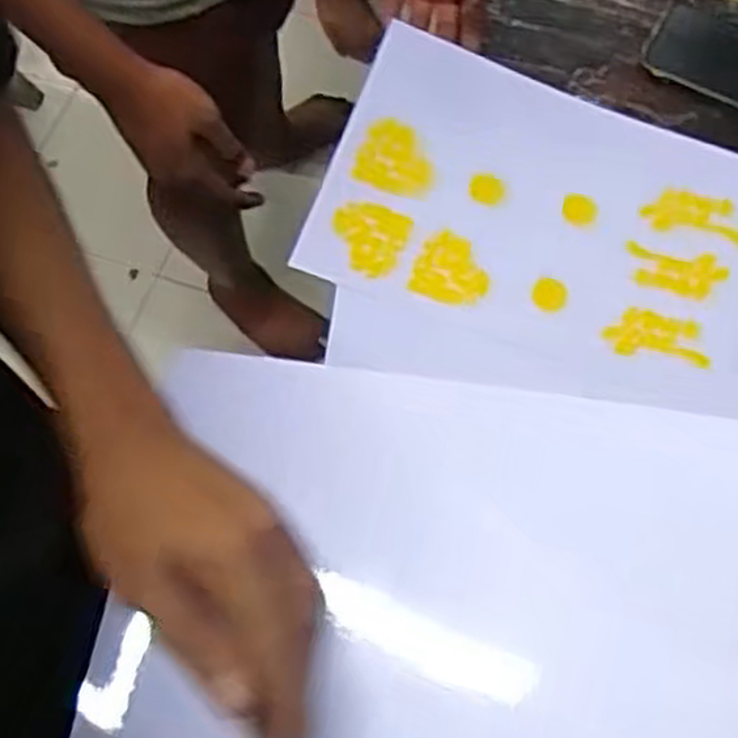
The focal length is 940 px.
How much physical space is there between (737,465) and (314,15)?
146.0cm

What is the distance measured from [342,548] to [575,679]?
0.132 metres

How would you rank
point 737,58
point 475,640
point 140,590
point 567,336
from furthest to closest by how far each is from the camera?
point 737,58 → point 567,336 → point 475,640 → point 140,590

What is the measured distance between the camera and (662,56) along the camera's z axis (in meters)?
0.748

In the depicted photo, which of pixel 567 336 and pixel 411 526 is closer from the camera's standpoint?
pixel 411 526

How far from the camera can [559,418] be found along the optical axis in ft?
1.614

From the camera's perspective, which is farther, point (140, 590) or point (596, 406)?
point (596, 406)

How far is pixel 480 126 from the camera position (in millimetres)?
716

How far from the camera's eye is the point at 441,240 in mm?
703

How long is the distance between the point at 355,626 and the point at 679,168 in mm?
447

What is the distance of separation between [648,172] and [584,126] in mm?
62

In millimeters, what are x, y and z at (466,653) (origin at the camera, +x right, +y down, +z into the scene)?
(48, 139, 464)

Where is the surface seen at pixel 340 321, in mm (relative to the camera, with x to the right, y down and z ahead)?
(-20, -36, 698)

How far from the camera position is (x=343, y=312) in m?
0.694

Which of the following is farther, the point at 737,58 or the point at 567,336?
the point at 737,58

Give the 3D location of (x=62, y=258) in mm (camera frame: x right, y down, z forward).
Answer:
(-136, -49, 421)

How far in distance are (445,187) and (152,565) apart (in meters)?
0.419

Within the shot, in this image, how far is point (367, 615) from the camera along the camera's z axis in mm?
475

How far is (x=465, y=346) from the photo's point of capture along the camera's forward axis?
0.682 m

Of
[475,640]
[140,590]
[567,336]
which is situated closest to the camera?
[140,590]

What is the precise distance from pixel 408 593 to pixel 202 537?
0.454 ft

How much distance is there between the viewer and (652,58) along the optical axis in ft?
2.455

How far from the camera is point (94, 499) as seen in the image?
39.2 centimetres
